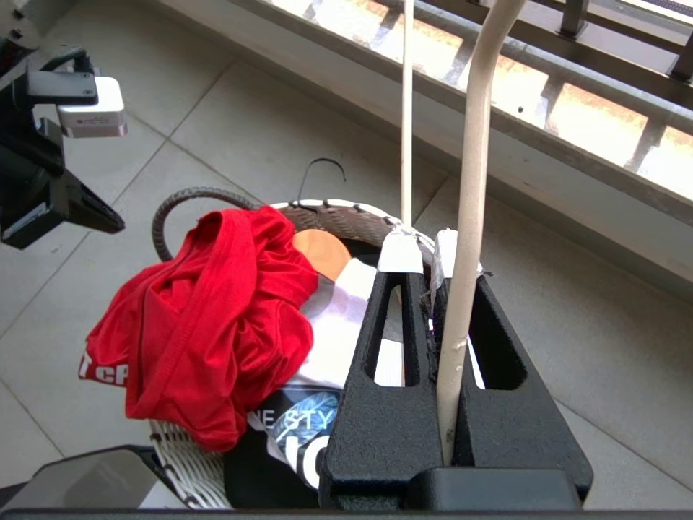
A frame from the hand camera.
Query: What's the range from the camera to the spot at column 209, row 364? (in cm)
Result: about 38.9 cm
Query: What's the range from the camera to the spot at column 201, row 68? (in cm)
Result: about 112.6 cm
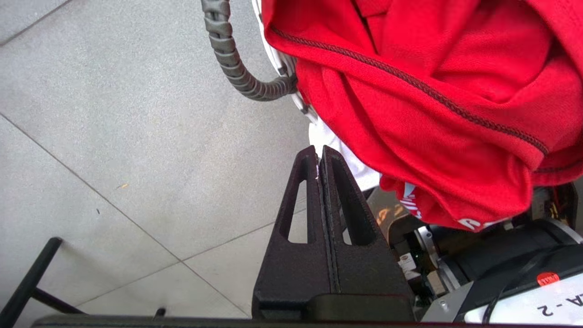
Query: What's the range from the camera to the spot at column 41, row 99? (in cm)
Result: about 54.8 cm
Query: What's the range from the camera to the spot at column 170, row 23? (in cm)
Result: about 50.5 cm
